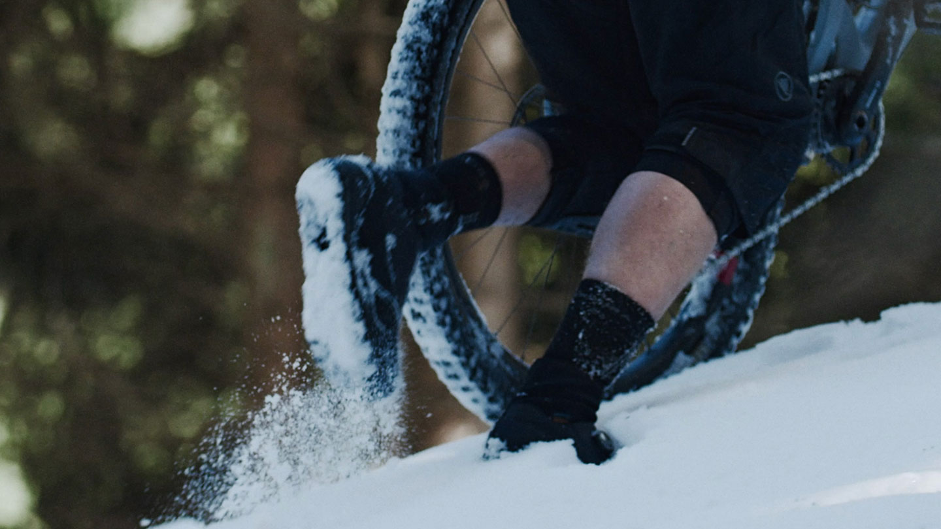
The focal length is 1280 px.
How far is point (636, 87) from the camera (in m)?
1.965
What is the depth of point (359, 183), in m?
1.549
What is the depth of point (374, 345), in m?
1.536
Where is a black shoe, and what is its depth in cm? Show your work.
Location: (364, 249)
Opposite edges: (340, 158), (387, 394)
Size in pixels = sqrt((387 - 340)^2 + (394 - 158)^2) = 241 px
True size: about 29.0 cm
Distance = focal length * true size / size in pixels = 1280 * 29.0 / 241 = 154.0 cm
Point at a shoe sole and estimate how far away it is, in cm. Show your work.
Location: (334, 279)
Opposite edges: (317, 162), (349, 382)
Size in pixels = sqrt((349 - 317)^2 + (382 - 162)^2) = 222 px
True size: about 26.5 cm
Distance = focal length * true size / size in pixels = 1280 * 26.5 / 222 = 152.8 cm
